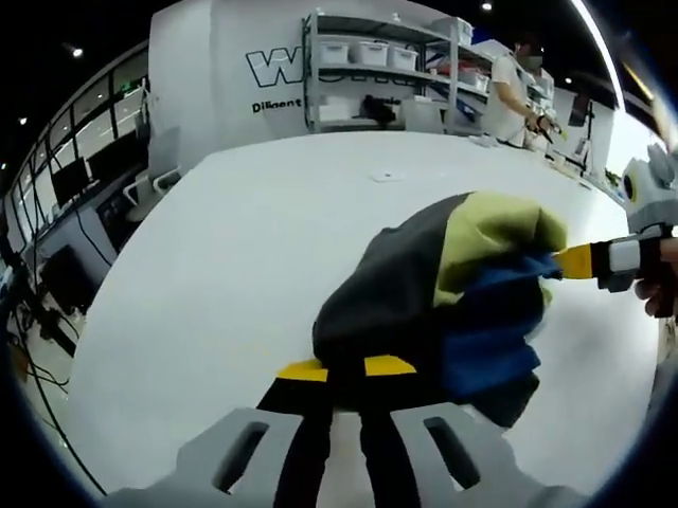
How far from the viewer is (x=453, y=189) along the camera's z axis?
0.35 meters

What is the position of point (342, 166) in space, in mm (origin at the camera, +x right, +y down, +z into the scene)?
(-3, -178, 438)

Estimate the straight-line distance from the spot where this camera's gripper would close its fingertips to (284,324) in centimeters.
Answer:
5.1

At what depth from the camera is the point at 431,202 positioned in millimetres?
307

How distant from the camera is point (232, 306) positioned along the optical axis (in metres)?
0.17

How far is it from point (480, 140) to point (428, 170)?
2.479 ft

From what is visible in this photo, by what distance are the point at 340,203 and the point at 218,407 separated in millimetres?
272

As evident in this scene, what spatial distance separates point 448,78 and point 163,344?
280.0 cm

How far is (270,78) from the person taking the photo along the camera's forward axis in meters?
1.74

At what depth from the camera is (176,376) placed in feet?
0.36

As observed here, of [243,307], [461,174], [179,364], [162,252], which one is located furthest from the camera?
[461,174]

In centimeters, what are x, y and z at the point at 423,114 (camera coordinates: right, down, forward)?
(77.5, -136.5, 180.6)

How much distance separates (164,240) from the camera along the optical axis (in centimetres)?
24.7

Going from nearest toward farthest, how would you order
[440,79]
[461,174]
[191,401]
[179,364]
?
[191,401]
[179,364]
[461,174]
[440,79]

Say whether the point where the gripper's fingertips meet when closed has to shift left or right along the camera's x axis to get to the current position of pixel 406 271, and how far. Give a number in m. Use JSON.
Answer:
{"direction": "right", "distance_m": 0.033}

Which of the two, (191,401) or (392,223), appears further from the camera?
(392,223)

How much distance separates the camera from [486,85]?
1799mm

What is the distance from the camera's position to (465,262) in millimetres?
114

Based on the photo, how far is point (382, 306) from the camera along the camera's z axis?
10.2cm

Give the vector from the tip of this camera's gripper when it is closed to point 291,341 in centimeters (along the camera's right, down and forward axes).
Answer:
(-3.3, 1.0, 1.9)

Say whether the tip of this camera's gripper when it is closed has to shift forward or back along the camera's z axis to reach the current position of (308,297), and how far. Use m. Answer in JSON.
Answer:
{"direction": "forward", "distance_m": 0.050}

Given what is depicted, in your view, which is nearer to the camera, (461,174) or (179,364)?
(179,364)

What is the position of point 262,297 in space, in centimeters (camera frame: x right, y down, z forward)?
(-6.7, 3.6, 17.4)

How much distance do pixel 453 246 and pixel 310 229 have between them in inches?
6.74

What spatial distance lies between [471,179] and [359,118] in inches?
78.57

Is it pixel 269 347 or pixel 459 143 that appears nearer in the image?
pixel 269 347

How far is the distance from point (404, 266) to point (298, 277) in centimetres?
11.0
